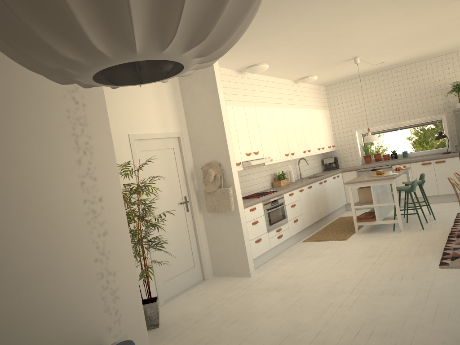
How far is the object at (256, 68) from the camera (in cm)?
613.0
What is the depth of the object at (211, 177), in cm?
527.5
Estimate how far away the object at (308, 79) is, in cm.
785.5
